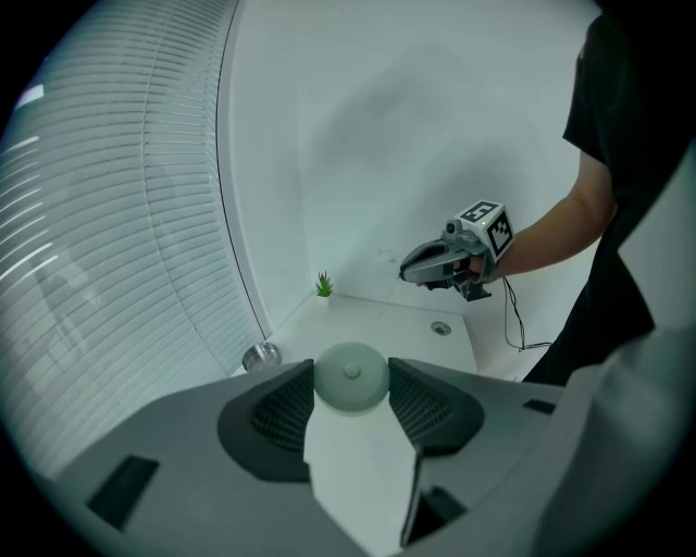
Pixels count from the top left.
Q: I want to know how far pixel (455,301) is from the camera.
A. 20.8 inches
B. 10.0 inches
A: A. 20.8 inches
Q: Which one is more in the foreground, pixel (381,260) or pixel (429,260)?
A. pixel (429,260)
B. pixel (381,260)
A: A. pixel (429,260)
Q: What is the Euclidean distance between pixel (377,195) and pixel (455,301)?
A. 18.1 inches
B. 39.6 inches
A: A. 18.1 inches
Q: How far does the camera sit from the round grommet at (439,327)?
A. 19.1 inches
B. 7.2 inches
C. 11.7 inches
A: A. 19.1 inches
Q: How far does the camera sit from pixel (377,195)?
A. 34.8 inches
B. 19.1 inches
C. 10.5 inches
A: B. 19.1 inches
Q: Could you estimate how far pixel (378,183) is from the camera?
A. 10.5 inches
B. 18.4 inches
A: B. 18.4 inches
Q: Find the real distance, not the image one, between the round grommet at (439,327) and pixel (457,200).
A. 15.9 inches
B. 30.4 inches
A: A. 15.9 inches
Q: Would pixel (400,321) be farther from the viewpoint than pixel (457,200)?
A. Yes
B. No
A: A. Yes
